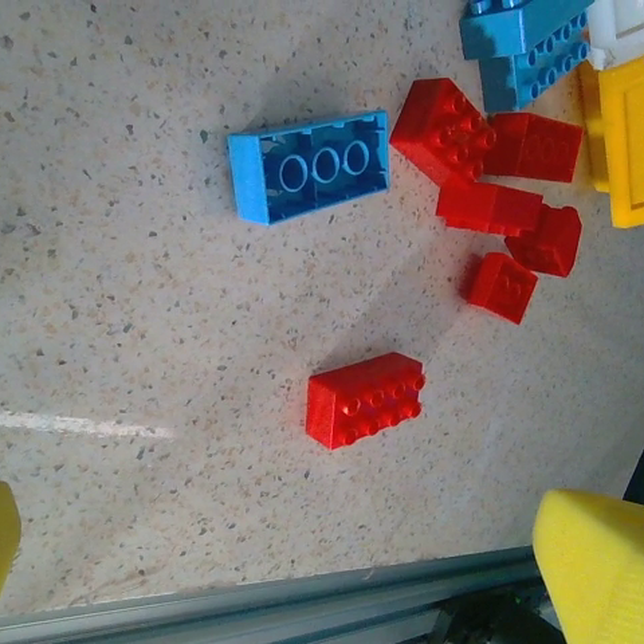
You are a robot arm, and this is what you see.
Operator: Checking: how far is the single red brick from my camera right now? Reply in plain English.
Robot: That's 25.0 centimeters.
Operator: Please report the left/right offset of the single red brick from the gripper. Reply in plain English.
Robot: For the single red brick: 4.3 centimeters right.
